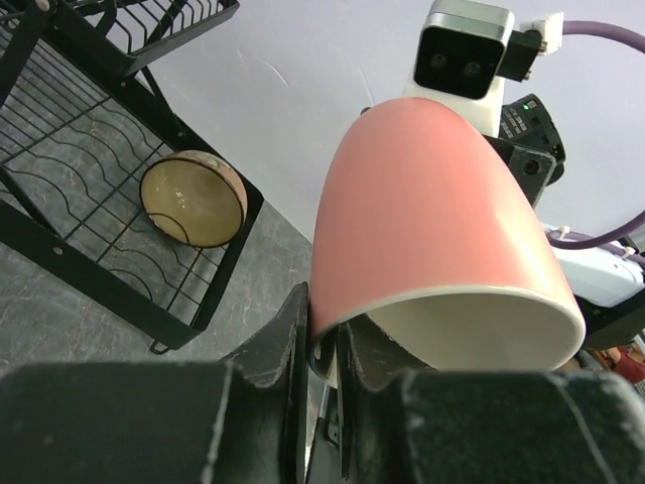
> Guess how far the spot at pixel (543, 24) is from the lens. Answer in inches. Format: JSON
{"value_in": 7.7}
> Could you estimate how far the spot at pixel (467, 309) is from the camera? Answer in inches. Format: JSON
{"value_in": 6.4}
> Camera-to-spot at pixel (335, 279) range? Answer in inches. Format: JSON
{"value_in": 4.3}
